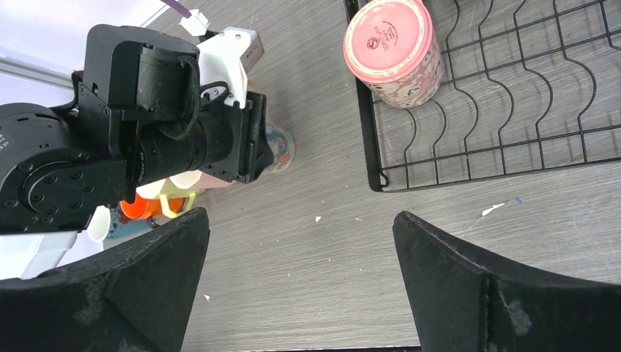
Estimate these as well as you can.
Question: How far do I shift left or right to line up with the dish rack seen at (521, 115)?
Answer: Best guess: 25.0 centimeters to the right.

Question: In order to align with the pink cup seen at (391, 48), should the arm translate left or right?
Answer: I'd say right.

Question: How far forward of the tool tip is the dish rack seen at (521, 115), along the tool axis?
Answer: I'd say 20.5 centimeters.

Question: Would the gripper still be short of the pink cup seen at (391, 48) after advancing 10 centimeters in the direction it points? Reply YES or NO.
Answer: YES

